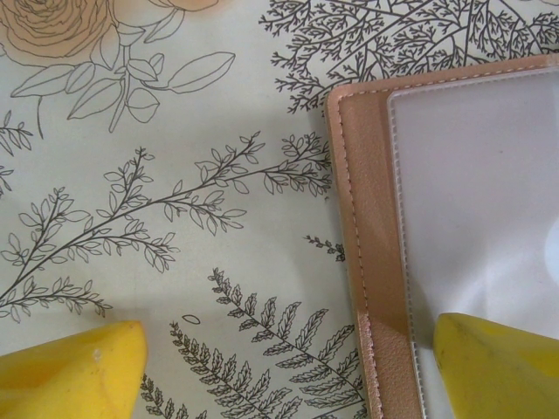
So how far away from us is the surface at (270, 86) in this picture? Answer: 9.6 centimeters
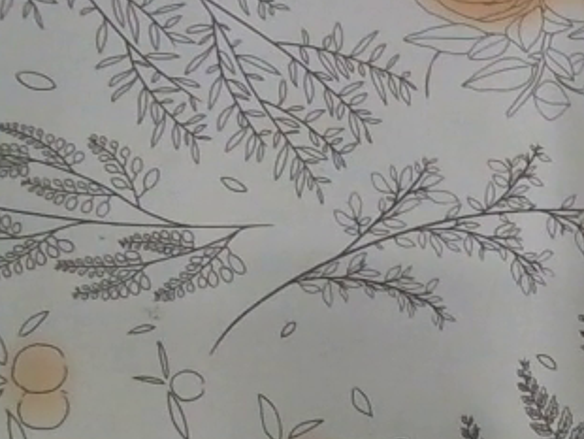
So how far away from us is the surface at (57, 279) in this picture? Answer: 16.2 centimeters
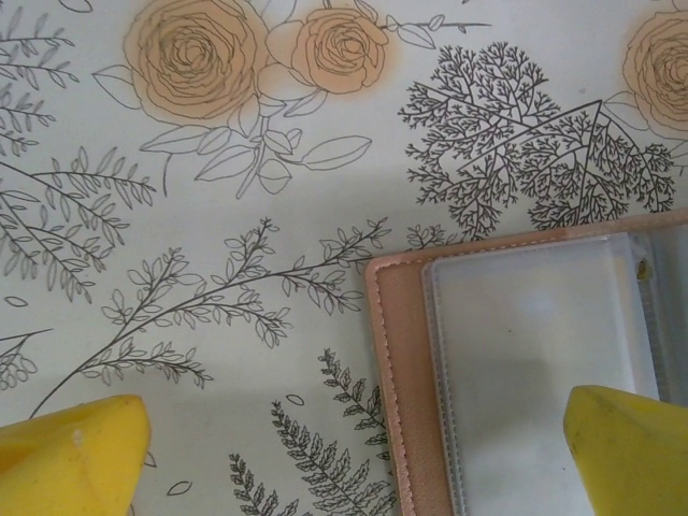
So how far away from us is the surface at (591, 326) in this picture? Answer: 12.2 centimeters
